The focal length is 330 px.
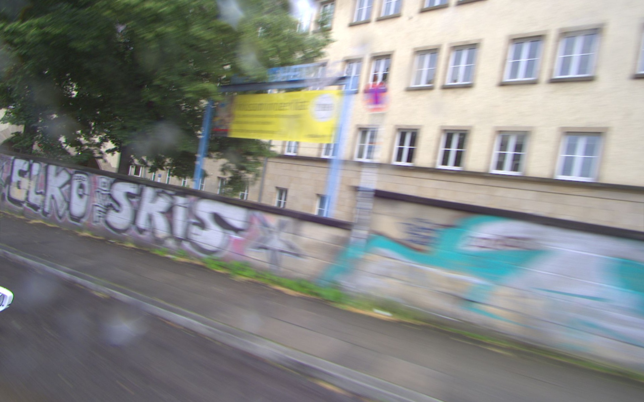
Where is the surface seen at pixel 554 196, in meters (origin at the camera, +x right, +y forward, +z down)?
(8.96, 12.80, -0.52)

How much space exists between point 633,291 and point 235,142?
861cm

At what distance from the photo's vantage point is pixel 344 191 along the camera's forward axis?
18.5 metres

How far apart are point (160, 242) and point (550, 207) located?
1360 centimetres

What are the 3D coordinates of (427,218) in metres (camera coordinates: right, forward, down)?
(1.46, 4.63, 0.11)

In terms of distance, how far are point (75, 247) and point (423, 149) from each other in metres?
14.0

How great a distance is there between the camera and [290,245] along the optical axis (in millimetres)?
5558

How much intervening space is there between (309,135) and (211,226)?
2.57 metres

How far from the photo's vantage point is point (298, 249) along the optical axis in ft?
17.9

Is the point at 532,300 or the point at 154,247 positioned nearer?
the point at 532,300

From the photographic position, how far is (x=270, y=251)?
5706 mm

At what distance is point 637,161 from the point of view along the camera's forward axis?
1154 cm

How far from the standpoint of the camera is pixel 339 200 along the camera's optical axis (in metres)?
18.6

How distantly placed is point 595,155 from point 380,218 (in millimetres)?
15484

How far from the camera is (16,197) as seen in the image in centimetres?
960

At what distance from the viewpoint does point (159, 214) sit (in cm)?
696

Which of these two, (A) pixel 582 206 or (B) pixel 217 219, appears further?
(A) pixel 582 206

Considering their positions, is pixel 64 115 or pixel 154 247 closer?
pixel 154 247

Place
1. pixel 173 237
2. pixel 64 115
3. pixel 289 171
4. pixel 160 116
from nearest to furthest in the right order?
pixel 173 237 → pixel 64 115 → pixel 160 116 → pixel 289 171

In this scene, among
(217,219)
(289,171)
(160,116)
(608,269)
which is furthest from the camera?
(289,171)

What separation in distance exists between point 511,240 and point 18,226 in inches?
458

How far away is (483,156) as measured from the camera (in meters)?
14.5

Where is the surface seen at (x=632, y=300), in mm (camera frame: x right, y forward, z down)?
(3401, 3643, 966)
